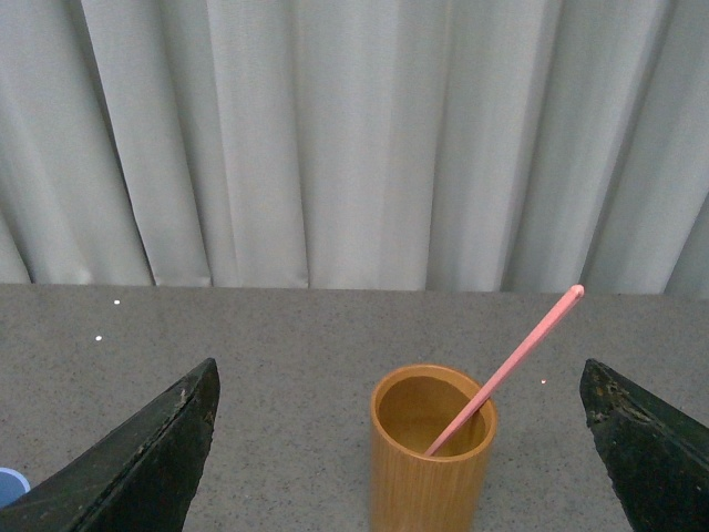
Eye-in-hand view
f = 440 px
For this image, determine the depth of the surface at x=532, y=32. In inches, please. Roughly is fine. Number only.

19

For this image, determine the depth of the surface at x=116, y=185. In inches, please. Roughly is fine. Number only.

22

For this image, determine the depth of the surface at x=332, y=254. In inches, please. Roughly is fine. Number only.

25

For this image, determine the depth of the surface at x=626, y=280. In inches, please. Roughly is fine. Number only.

26

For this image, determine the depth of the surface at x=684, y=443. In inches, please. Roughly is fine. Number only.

3

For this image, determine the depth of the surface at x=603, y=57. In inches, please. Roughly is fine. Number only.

20

